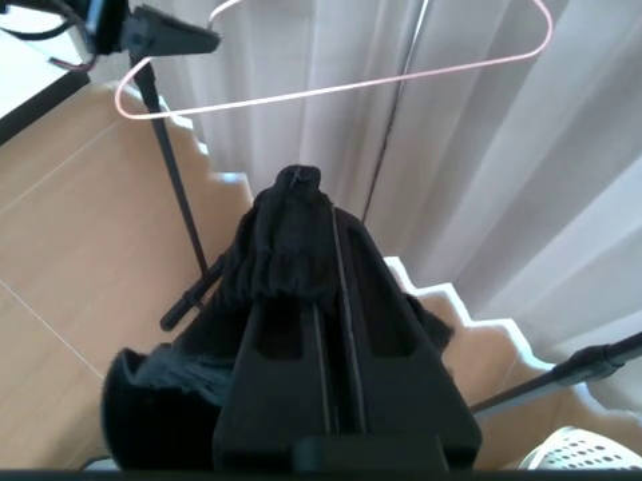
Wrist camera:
Input: Find the distance between pixel column 483, row 44 and the camera. (Unit: cm)
Output: about 69.2 cm
Input: Find the distance between pixel column 452, row 173 and the camera. (Unit: cm)
Output: about 93.5 cm
Input: Find the distance between pixel column 50, row 174 and the camera. (Unit: cm)
Output: about 142.6 cm
